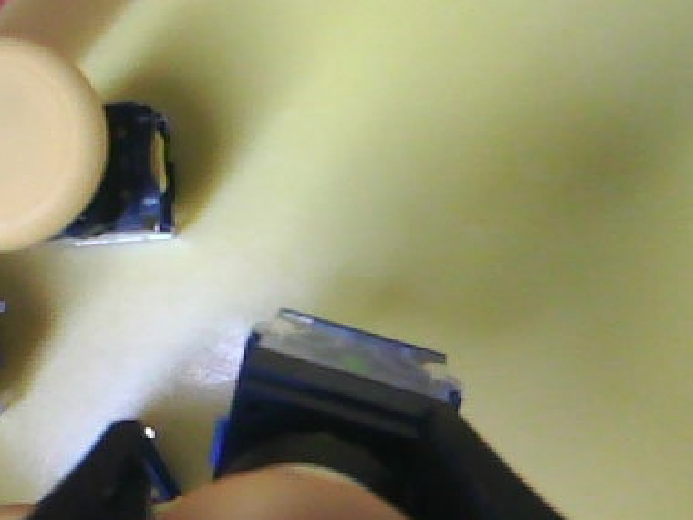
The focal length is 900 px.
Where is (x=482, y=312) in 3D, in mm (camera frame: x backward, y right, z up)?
(-232, 34, -13)

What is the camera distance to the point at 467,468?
9.8cm

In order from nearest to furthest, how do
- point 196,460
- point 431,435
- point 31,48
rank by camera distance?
point 431,435 < point 31,48 < point 196,460

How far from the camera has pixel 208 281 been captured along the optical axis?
233mm

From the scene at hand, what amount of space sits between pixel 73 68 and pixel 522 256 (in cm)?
12.3

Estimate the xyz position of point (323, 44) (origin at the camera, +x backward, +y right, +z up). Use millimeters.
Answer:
(-236, -6, 57)

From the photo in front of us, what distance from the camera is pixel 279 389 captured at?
111mm

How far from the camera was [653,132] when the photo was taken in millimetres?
234

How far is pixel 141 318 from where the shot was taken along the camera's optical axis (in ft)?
0.763

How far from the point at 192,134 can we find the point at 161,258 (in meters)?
0.034

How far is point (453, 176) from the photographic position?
23.4 centimetres

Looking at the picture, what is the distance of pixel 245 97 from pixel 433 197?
0.056 m

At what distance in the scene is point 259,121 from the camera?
9.27 inches

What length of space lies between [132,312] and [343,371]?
0.433 feet

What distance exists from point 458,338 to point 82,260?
0.100 meters

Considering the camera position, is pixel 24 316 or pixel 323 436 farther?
pixel 24 316

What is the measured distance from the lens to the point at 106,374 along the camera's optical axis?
232 mm

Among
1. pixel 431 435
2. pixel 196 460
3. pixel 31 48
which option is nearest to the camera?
pixel 431 435

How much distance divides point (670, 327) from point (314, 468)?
6.19 inches

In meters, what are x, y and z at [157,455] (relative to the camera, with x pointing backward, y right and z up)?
(-0.224, -0.047, -0.049)

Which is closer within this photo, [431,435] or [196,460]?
[431,435]

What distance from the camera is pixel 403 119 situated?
0.235m
